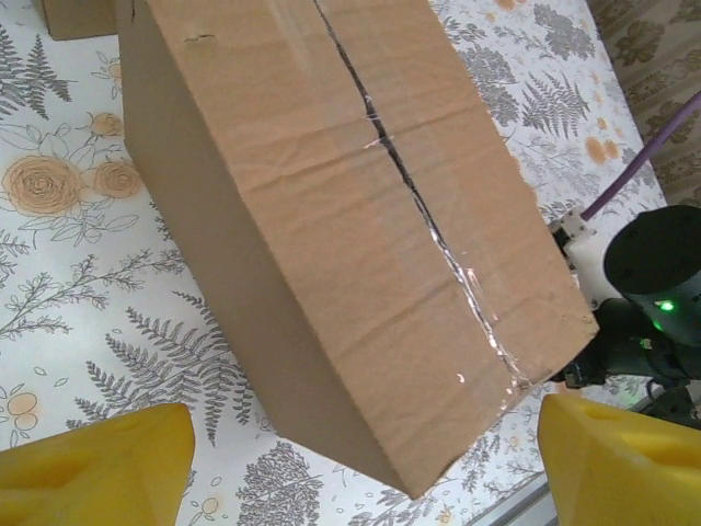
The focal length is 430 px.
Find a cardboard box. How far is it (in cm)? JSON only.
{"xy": [336, 298], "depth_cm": 15.6}
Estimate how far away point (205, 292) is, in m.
0.28
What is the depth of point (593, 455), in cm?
7.3
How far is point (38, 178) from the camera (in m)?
0.26
